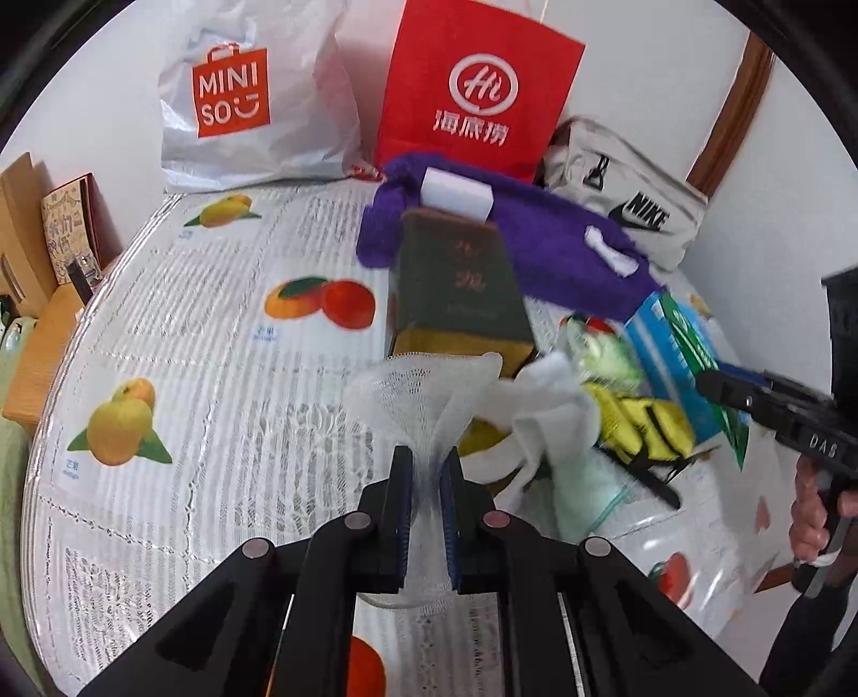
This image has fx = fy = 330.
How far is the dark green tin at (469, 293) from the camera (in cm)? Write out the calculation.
Actual size ≈ 7.8 cm
Opposite edges: (392, 278), (524, 304)
Apparent size = √((524 - 392)² + (304 - 278)²) = 135 px
Depth = focal length × actual size / apparent size = 330 × 7.8 / 135 = 19.1 cm
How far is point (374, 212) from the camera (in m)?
0.232
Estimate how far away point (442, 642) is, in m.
0.126
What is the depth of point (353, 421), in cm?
18.8
